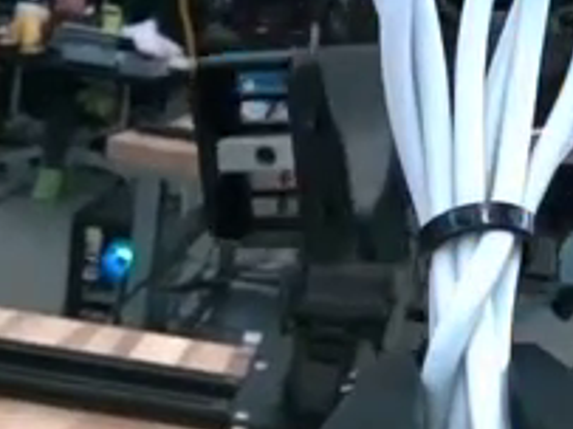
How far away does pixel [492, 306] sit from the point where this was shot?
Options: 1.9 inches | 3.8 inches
3.8 inches
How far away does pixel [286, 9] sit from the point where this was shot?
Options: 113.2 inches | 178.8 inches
178.8 inches
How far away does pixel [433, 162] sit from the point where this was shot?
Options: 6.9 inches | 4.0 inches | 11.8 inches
4.0 inches
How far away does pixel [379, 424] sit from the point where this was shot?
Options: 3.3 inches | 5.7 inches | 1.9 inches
3.3 inches
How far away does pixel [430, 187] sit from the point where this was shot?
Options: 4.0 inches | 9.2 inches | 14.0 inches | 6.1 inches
4.0 inches
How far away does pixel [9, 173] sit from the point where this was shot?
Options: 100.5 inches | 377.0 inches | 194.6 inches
194.6 inches
